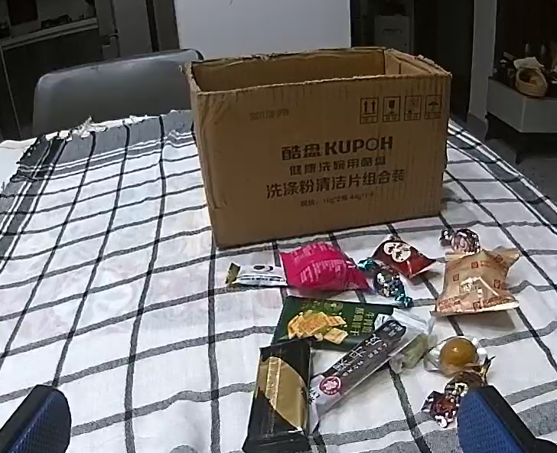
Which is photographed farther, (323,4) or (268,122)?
(323,4)

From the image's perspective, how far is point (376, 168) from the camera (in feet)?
1.403

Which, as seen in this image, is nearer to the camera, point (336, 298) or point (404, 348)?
point (404, 348)

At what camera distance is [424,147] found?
0.425m

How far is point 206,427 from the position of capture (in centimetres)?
27.2

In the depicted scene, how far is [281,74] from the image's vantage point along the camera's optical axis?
50.7 centimetres

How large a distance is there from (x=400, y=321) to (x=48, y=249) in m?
0.368

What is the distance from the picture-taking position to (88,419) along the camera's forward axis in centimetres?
27.7

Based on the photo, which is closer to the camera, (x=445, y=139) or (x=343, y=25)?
(x=445, y=139)

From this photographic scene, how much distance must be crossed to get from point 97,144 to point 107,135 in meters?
0.037

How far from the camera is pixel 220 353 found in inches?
12.91

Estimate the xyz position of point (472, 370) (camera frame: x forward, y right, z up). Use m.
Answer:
(0.292, 0.134, -0.097)

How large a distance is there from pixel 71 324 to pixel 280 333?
0.576ft

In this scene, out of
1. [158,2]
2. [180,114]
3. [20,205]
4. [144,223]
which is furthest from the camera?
[158,2]

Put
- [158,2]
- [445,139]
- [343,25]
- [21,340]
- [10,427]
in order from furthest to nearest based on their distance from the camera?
[343,25], [158,2], [445,139], [21,340], [10,427]

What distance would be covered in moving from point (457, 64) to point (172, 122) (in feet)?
8.956

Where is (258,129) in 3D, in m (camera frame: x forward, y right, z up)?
(0.385, -0.016, 0.080)

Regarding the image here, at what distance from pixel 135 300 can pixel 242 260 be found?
102 millimetres

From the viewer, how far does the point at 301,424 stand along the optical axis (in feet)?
0.826

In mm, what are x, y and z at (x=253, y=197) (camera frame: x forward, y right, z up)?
(417, -22, 25)

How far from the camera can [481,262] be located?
34.2 centimetres

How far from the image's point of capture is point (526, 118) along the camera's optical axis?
85.81 inches

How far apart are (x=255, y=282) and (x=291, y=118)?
0.458 feet
